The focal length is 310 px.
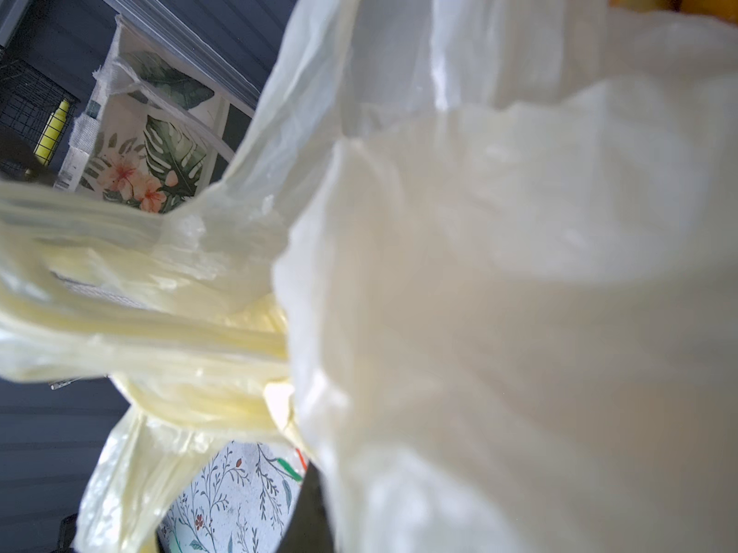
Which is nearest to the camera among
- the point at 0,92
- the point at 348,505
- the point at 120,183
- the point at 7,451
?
the point at 348,505

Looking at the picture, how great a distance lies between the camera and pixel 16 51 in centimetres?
40.6

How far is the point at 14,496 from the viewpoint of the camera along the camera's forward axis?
0.464 m

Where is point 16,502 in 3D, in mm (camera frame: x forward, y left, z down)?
(468, 592, 357)

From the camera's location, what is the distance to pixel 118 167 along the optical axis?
23.3cm

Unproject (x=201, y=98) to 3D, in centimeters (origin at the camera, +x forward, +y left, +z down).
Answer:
(30.5, 17.7, -17.5)

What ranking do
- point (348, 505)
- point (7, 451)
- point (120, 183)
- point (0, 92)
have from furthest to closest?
point (7, 451) → point (0, 92) → point (120, 183) → point (348, 505)

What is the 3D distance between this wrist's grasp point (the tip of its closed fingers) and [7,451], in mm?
715

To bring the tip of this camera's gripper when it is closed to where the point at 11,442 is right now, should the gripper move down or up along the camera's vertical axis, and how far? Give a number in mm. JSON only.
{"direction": "down", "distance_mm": 208}

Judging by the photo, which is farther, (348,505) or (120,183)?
(120,183)

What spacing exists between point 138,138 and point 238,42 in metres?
0.442

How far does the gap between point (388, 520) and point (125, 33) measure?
1.248 feet

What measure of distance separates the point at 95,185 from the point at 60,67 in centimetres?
44.8

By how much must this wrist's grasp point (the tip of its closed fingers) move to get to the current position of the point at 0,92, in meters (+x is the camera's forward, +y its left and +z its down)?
(0.296, 0.525, -0.299)

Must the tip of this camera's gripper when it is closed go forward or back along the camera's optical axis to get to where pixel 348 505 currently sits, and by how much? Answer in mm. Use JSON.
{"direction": "back", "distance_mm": 30}

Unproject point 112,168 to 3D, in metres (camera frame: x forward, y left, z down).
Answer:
(0.228, 0.207, -0.081)

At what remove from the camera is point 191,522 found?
1.266 ft

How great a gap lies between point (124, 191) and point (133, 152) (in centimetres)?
3.3

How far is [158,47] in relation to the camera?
0.902ft

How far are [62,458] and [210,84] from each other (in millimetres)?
659

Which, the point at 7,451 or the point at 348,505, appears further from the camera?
the point at 7,451

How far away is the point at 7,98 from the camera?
398 millimetres

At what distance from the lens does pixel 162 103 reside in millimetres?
253

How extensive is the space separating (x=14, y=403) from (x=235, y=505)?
0.438 m

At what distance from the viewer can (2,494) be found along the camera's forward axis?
452 millimetres

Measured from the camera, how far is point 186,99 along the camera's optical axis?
293 millimetres
